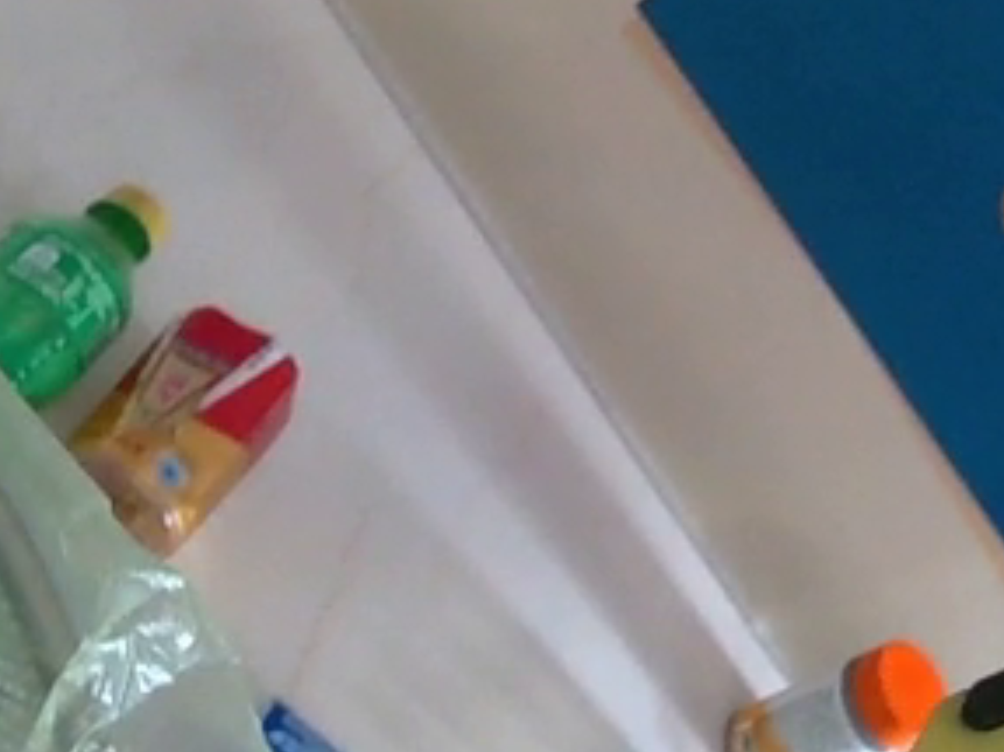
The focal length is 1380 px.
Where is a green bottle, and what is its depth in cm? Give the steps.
Position in the image: (40, 295)
Edge pixels: (20, 225), (122, 331)
Size in the image = sqrt((122 - 20)**2 + (331 - 225)**2) = 147 px
Real size ~ 5.5 cm
Depth = focal length * real size / size in the image = 1380 * 5.5 / 147 = 51.6 cm
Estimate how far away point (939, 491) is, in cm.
76.5
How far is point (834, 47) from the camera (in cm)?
72.1
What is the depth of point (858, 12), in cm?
70.7
